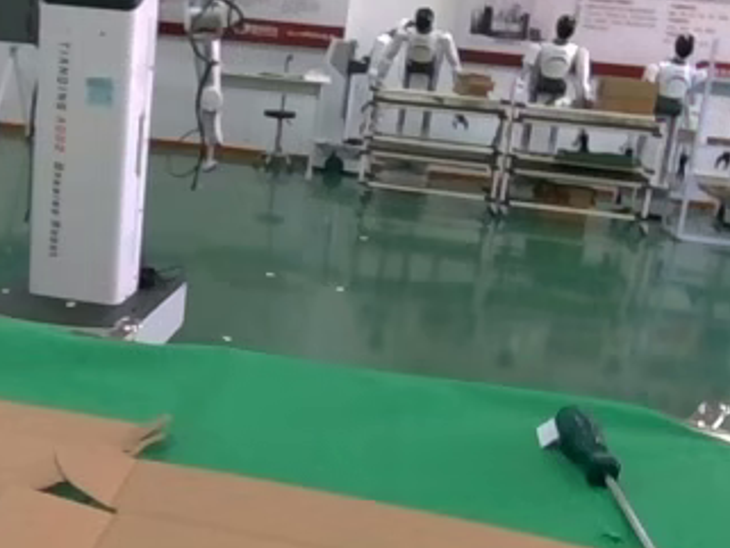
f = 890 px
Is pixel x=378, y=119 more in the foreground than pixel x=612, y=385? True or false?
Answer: False.
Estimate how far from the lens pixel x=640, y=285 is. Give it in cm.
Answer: I'd say 479 centimeters.
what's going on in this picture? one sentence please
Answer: a green-covered table with cardboard and a hand tool on it sits in the foreground, with a shiny-floored workshop behind it where several humanoid robots stand by metal racks.
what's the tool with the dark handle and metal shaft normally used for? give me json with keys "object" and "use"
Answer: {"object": "screwdriver", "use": "tightening and loosening screws"}
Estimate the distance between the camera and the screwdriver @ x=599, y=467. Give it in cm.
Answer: The screwdriver @ x=599, y=467 sits about 65 centimeters away.
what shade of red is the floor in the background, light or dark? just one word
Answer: green
